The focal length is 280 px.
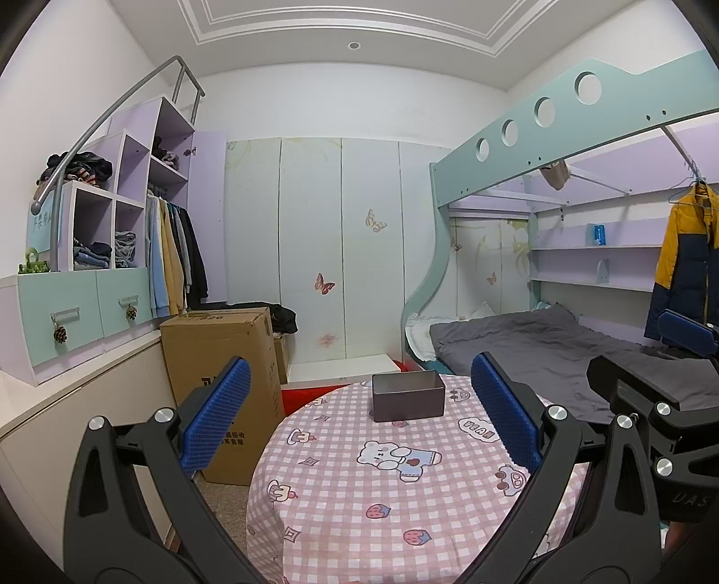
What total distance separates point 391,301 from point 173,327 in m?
1.293

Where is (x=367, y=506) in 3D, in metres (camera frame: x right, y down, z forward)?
(0.008, 0.299, 0.272)

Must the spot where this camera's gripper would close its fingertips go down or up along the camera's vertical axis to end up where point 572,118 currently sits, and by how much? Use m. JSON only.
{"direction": "up", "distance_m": 0.559}

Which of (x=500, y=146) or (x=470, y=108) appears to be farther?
(x=470, y=108)

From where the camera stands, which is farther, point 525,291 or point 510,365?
point 525,291

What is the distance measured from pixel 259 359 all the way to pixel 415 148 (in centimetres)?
165.9

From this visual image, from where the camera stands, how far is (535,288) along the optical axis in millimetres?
1970

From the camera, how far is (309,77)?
1641 mm

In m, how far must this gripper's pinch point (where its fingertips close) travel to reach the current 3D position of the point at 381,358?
1.660

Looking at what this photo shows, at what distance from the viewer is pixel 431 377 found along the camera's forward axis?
578 millimetres

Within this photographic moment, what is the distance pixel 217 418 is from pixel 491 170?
1.368 meters

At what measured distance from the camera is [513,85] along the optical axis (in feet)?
5.985

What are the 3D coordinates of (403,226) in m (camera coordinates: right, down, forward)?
(0.271, -0.335, 1.785)

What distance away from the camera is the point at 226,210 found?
157.2 cm

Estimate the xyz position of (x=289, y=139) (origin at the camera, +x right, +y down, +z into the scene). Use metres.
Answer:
(-0.475, -0.909, 1.632)

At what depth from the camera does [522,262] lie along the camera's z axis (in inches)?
77.28

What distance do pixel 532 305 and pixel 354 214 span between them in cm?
159.4

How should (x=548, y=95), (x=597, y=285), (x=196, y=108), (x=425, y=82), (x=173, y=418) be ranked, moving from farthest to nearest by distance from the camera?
(x=425, y=82), (x=196, y=108), (x=597, y=285), (x=548, y=95), (x=173, y=418)

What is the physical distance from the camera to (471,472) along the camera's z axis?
31.1cm

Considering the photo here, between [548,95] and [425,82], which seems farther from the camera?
[425,82]

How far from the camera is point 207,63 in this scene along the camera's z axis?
134.7 centimetres

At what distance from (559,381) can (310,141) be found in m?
1.910

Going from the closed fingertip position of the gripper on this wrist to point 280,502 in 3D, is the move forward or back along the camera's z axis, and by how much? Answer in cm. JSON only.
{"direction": "forward", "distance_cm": 14.1}

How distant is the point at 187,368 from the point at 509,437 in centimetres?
116.4

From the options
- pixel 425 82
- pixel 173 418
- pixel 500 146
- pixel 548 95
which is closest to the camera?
pixel 173 418

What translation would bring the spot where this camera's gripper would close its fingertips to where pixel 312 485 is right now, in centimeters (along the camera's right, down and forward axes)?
(-7.0, 26.4, 18.1)

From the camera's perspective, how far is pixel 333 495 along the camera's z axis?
293 millimetres
